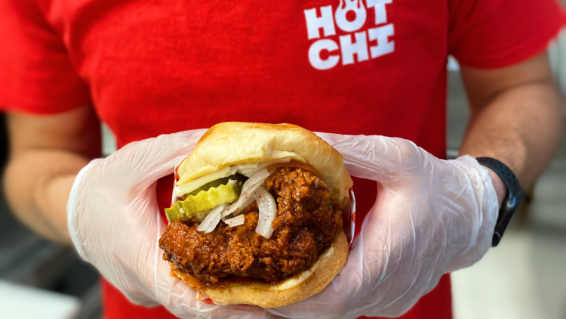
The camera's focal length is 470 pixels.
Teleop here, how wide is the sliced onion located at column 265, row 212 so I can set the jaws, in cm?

1.0 cm.

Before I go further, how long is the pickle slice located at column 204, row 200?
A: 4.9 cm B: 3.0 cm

A

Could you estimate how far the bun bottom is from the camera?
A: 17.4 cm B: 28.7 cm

B

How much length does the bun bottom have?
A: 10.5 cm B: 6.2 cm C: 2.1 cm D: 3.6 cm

A

